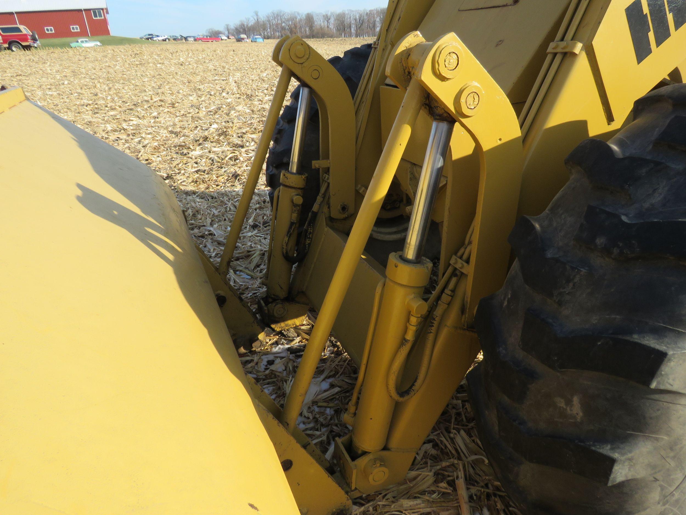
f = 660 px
The distance between the camera and the black rubber tire at (x=312, y=134) comes out to ten feet.
From the lens, the welded metal bracket at (x=328, y=118) is about nine feet away.
The surface at (x=588, y=61) appears at a camera distance of six feet.
The surface at (x=681, y=356) has a depth from the camera of five feet.
Seen from the camera, of the surface at (x=460, y=441) and the surface at (x=282, y=371) the further one is the surface at (x=282, y=371).
The estimated distance from the black rubber tire at (x=312, y=134) to the surface at (x=588, y=61) is five feet.
